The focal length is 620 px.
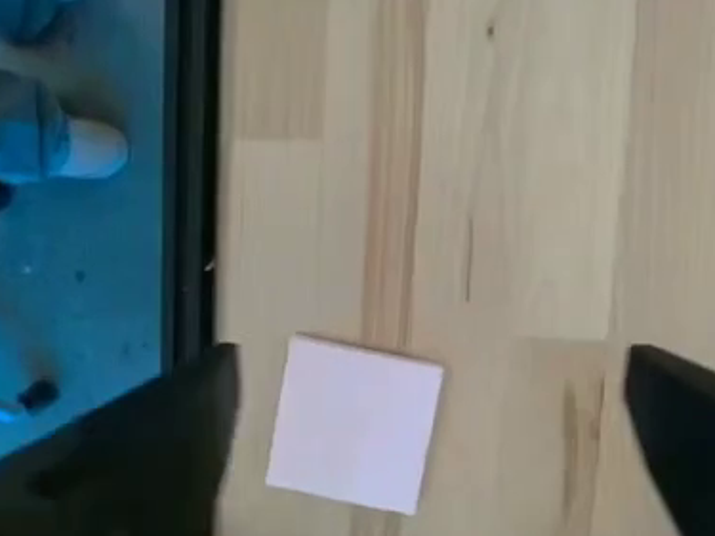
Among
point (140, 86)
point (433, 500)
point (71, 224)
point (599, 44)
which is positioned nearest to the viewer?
point (599, 44)

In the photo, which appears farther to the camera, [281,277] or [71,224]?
[71,224]

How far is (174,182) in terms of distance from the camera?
291mm

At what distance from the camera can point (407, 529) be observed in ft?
1.01

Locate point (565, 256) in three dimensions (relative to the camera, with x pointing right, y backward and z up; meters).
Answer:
(0.097, -0.284, 0.005)

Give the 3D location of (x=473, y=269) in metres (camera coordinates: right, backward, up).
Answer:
(0.055, -0.289, -0.001)

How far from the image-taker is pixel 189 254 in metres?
0.30

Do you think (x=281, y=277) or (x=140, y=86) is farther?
(x=140, y=86)

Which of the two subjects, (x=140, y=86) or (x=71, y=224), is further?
(x=71, y=224)

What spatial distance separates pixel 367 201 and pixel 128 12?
511 mm

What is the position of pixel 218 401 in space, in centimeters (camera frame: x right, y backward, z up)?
(-2.0, -8.9, -1.9)

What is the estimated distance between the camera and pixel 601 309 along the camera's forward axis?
285 mm

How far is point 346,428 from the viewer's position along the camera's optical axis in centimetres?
29.9

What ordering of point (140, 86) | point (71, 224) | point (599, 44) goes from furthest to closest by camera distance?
point (71, 224) > point (140, 86) > point (599, 44)

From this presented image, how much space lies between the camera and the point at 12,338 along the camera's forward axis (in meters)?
0.82

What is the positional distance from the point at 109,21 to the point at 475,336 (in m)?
0.58

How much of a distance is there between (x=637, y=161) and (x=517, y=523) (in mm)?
183

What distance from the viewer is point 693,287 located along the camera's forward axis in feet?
0.92

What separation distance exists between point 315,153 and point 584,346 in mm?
156

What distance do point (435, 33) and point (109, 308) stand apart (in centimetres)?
61.5

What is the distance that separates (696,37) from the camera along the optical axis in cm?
26.8

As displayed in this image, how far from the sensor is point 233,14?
0.29m
